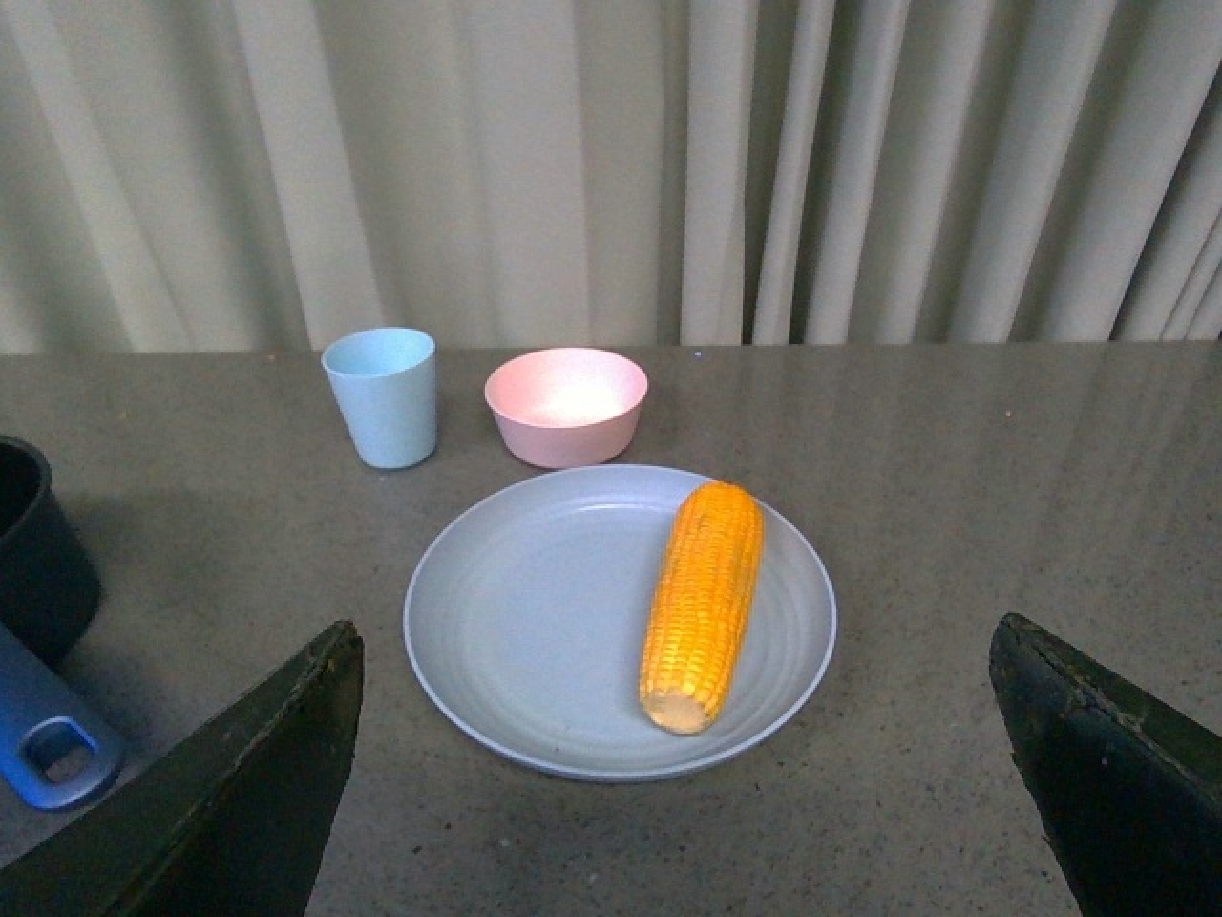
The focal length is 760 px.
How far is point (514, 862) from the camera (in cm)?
31.0
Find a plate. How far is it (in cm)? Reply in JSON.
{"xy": [527, 600], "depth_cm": 42.9}
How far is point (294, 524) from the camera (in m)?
0.501
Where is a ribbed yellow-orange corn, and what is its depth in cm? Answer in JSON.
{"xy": [711, 568], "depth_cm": 38.5}
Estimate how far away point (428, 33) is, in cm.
58.5
